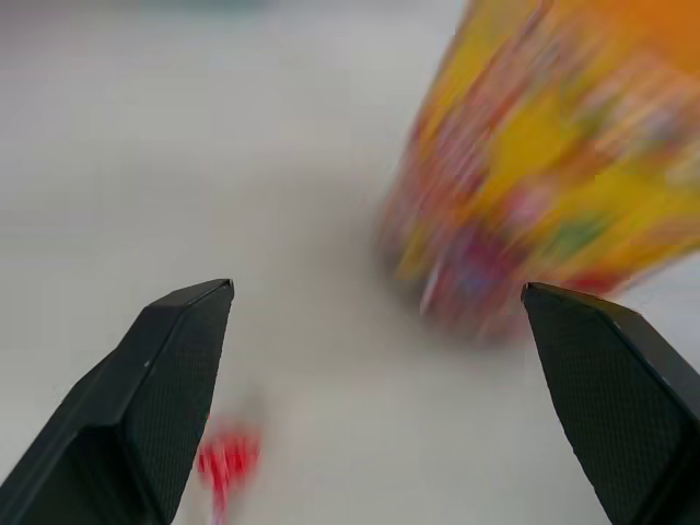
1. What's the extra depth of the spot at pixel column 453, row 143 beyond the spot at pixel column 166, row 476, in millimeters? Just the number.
104
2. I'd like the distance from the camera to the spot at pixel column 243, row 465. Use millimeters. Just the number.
174
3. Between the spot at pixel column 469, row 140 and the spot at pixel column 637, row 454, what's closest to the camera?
spot at pixel column 637, row 454
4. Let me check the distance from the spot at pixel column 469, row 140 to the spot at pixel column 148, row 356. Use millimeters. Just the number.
137
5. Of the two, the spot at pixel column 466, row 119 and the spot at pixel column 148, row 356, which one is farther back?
spot at pixel column 466, row 119
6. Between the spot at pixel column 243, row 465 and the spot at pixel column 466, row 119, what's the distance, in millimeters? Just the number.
161
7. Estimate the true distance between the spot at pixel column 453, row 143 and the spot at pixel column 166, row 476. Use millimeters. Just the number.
148
